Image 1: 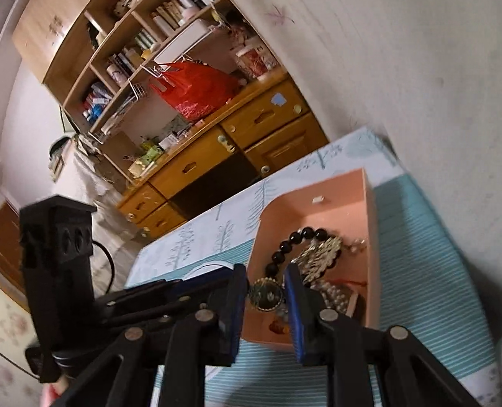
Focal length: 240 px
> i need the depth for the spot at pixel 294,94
~80.0 centimetres
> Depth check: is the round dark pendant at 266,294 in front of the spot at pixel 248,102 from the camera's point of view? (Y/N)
Y
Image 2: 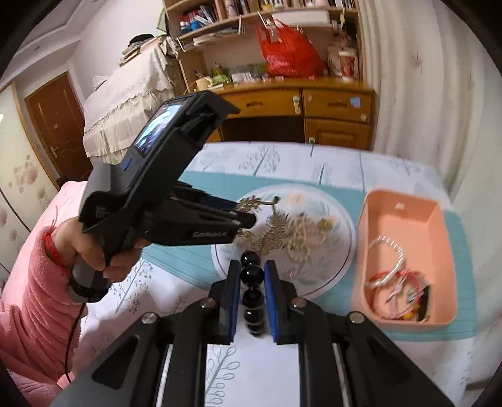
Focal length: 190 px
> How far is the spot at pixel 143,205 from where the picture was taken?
~10.3 centimetres
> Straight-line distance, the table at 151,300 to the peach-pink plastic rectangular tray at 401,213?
~38.3 centimetres
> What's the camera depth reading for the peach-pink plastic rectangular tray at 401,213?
~22.2 centimetres
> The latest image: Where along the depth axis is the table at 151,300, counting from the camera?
~22.0 centimetres
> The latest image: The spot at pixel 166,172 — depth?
~10.4 centimetres
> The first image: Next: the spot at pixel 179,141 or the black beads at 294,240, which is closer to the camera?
the black beads at 294,240
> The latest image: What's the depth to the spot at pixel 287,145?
~42.5 centimetres
